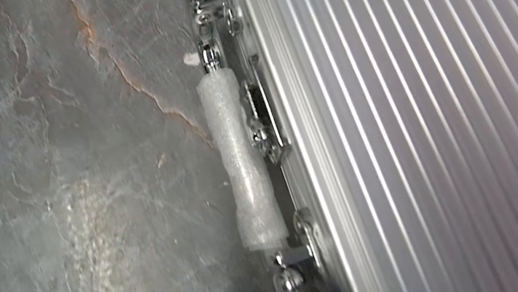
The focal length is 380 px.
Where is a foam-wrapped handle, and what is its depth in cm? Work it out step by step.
Location: (260, 221)
Edge pixels: (215, 69), (267, 249)
Apparent size = √((267 - 215)² + (249 - 69)²) = 187 px
Actual size ≈ 6.8 cm
Distance from the camera = focal length × actual size / apparent size = 380 × 6.8 / 187 = 13.8 cm
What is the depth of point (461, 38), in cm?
12.2
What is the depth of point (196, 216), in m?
0.16
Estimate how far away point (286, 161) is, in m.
0.13
